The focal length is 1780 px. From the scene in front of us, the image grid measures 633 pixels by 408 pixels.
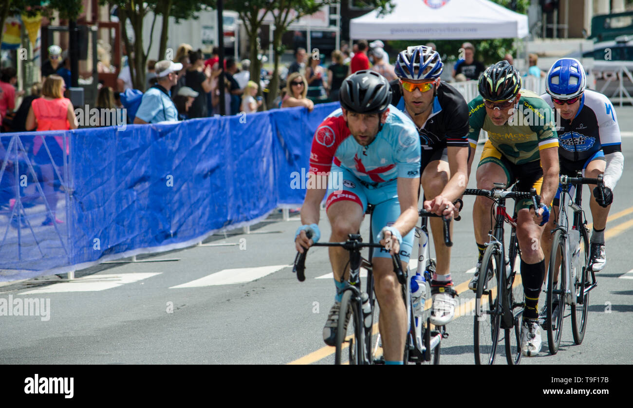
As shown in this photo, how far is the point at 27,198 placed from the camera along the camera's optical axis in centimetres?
1752

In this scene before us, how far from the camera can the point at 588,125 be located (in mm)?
14391

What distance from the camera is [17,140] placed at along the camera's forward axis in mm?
17359

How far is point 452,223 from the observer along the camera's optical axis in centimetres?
1227

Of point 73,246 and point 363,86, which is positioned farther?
point 73,246

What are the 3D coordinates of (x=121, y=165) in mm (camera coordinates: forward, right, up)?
(19703, -2157, 428)

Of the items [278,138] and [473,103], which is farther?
[278,138]

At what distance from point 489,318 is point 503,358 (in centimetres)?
70

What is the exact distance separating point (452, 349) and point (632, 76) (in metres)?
51.7

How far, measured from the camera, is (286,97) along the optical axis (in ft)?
93.8

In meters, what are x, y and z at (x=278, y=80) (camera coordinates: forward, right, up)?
(49.69, -1.05, 3.44)

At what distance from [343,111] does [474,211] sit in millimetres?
3656

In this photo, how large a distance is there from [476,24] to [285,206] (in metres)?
20.6

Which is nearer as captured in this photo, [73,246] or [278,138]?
[73,246]

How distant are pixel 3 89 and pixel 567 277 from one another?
58.3 ft

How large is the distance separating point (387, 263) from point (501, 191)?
225cm

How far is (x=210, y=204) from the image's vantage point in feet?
75.7

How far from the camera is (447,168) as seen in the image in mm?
12609

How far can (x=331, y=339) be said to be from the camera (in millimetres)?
9016

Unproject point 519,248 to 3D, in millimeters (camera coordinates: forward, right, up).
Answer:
(12555, 1432, -311)

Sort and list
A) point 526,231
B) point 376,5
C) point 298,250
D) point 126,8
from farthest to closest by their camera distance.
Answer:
point 376,5 → point 126,8 → point 526,231 → point 298,250

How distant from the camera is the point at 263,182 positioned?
2558 centimetres

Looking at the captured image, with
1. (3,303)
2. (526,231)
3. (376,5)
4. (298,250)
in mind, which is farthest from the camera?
(376,5)
